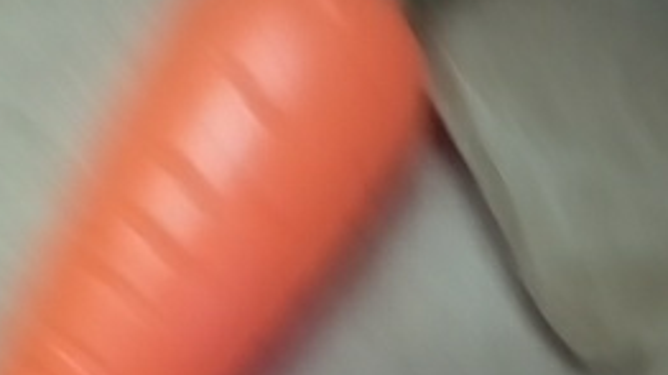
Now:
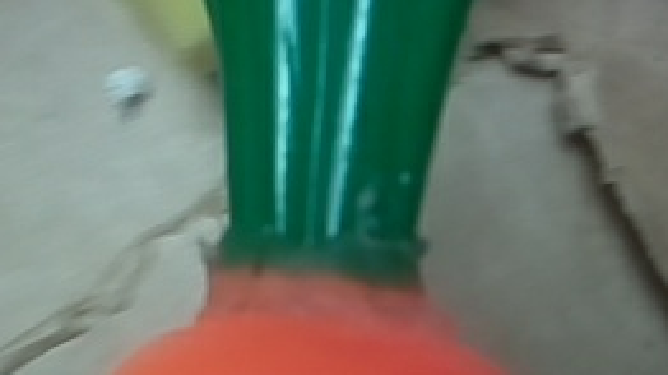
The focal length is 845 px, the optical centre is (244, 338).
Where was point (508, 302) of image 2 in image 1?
hidden
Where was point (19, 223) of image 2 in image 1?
out of view
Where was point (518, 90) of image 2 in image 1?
out of view
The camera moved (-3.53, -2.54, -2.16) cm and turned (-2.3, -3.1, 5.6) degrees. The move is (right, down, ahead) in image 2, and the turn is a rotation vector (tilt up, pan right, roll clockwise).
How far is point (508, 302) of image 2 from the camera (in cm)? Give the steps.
In image 1: hidden, so can't triangulate
Estimated depth ≈ 12.8 cm
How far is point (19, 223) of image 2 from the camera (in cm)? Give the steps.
In image 1: out of view, so can't triangulate
Estimated depth ≈ 12.7 cm
